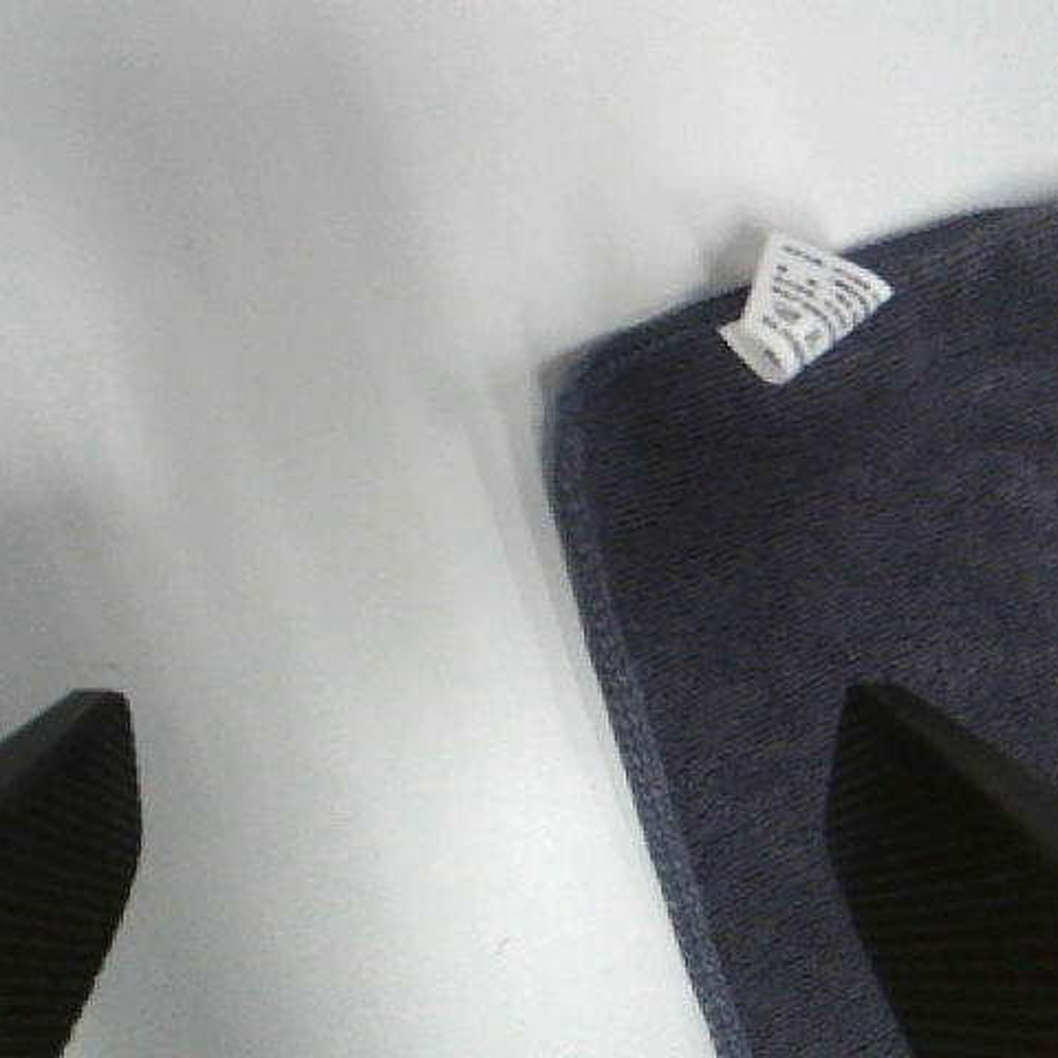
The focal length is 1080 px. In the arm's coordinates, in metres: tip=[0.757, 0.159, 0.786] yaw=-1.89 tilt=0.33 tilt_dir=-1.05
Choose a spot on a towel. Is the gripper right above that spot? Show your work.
Towel: at (931, 620)
Going straight down, the gripper lands at: (397, 633)
Offset right in the image ≈ 0.098 m
Offset up in the image ≈ -0.001 m
Image right, in the arm's axes = (cos(yaw), sin(yaw)) = (cos(-1.89), sin(-1.89)) = (-0.314, -0.949)
Image up, in the arm's axes = (-sin(yaw), cos(yaw)) = (0.949, -0.314)
Move = offset right · image right + offset up · image up = 0.098 · (-0.314, -0.949) + (-0.001) · (0.949, -0.314) = (-0.032, -0.093) m
New position = tip + move = (0.757, 0.159) + (-0.032, -0.093) = (0.725, 0.066) m
Distance to move = √((-0.032)² + (-0.093)²) = 0.098 m
Lined up (within 0.02 m)? 0.098 ≥ 0.02, so no
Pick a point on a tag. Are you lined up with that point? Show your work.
Tag: at (803, 305)
Going straight down, the gripper lands at: (397, 633)
Offset right in the image ≈ 0.064 m
Offset up in the image ≈ 0.055 m
Image right, in the arm's axes = (cos(yaw), sin(yaw)) = (cos(-1.89), sin(-1.89)) = (-0.314, -0.949)
Image up, in the arm's axes = (-sin(yaw), cos(yaw)) = (0.949, -0.314)
Move = offset right · image right + offset up · image up = 0.064 · (-0.314, -0.949) + 0.055 · (0.949, -0.314) = (0.032, -0.078) m
New position = tip + move = (0.757, 0.159) + (0.032, -0.078) = (0.789, 0.081) m
Distance to move = √(0.032² + (-0.078)²) = 0.084 m
Lined up (within 0.02 m)? 0.084 ≥ 0.02, so no
